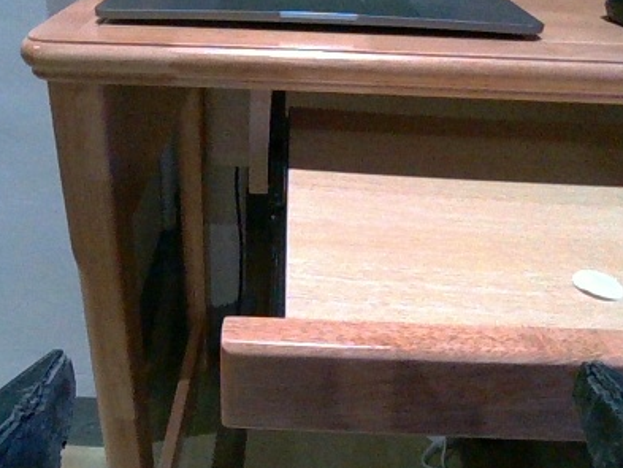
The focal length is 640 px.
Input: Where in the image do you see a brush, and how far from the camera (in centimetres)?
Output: I don't see any brush in this image.
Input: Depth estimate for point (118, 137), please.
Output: 43.2 centimeters
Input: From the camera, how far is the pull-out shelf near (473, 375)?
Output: 25.0 centimeters
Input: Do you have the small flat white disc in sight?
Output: yes
